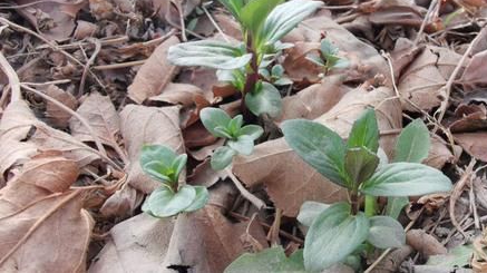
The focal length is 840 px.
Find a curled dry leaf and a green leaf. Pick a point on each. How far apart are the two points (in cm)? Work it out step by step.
Curled dry leaf: at (302, 176), depth ~ 45.7 cm
Green leaf: at (406, 181), depth ~ 40.6 cm
Gap in the image plane ~ 4.9 cm
Depth gap = 45.7 - 40.6 = 5.1 cm
Distance = sqrt(gap in the image plane**2 + depth gap**2) = sqrt(4.9**2 + 5.1**2) = 7.1 cm
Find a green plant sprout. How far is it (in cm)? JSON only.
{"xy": [246, 9], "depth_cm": 44.9}
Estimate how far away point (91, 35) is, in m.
0.588
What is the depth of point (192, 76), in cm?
55.3
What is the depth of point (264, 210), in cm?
46.6
